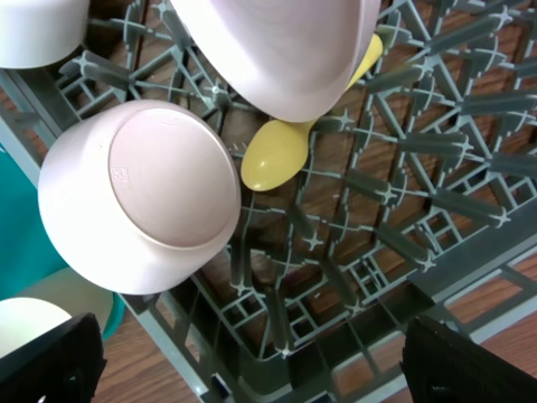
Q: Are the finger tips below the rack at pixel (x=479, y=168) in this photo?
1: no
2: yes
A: 2
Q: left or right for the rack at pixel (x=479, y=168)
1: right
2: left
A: 1
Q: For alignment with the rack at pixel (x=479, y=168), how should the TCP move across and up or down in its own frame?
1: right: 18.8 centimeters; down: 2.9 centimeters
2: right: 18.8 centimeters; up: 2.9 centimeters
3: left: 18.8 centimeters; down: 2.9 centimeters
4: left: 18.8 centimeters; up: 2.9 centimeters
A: 1
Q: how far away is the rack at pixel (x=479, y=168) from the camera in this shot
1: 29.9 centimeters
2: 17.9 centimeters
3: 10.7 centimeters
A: 1
